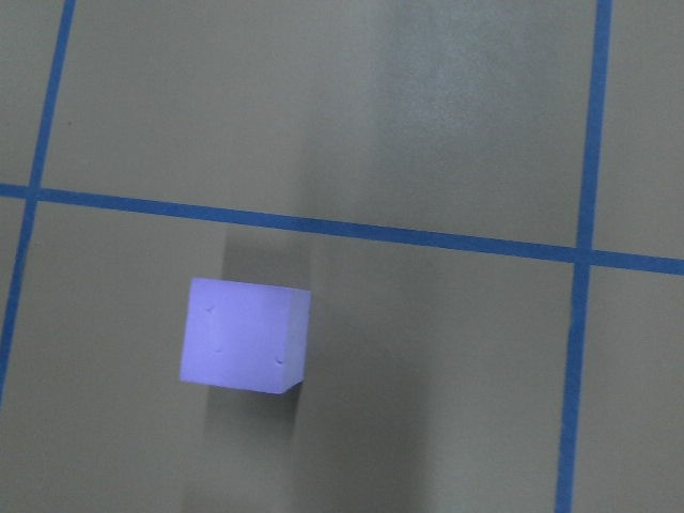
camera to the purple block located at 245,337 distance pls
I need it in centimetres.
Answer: around 28.4 cm
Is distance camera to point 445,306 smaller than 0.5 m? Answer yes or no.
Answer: yes
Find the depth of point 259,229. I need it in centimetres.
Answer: around 35.3 cm
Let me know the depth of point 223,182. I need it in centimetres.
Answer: around 36.0 cm
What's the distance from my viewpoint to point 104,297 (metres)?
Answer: around 0.363 m
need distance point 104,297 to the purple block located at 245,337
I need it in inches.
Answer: around 5.7 in
